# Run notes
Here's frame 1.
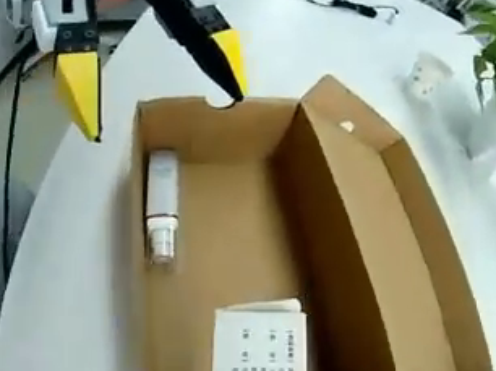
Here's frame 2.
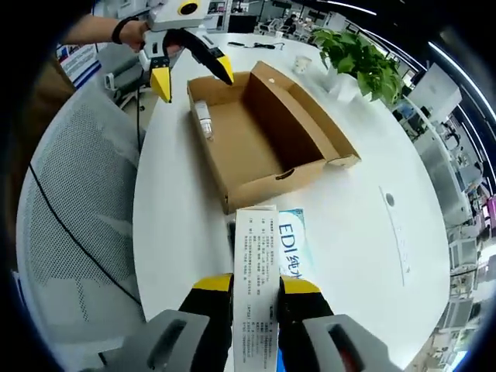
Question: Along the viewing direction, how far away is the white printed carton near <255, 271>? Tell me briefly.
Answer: Maybe 3.5 in.

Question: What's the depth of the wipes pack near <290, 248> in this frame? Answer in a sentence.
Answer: It's roughly 7.4 in from the lens.

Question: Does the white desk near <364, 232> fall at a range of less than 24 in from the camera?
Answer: Yes.

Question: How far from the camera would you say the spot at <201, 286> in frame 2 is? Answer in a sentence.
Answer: It's about 3.1 in away.

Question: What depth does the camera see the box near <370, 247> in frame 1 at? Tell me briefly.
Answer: About 9.7 in from the camera.

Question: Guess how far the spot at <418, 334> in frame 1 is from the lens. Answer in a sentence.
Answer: I'd estimate 9.1 in.

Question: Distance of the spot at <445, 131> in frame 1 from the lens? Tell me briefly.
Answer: Roughly 21.4 in from the viewpoint.

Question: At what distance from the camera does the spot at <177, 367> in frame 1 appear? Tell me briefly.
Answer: Depth: 9.2 in.

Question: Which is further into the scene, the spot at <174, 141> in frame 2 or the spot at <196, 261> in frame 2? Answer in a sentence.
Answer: It would be the spot at <174, 141> in frame 2.

